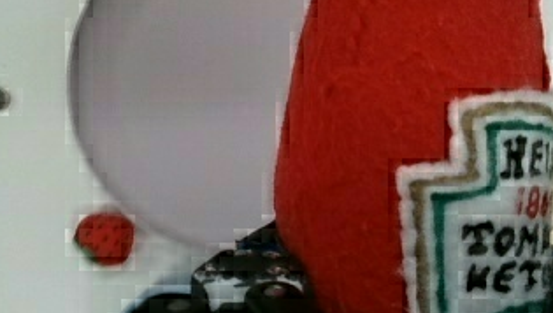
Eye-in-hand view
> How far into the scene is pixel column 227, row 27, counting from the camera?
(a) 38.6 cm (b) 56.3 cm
a
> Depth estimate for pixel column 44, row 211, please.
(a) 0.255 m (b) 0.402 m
b
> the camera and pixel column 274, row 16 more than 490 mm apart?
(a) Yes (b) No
b
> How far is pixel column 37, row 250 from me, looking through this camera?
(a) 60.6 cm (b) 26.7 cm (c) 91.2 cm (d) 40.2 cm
d
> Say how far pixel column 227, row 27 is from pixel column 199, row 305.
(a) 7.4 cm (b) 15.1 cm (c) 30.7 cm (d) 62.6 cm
c
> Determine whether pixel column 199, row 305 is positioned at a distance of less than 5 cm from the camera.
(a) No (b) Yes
a
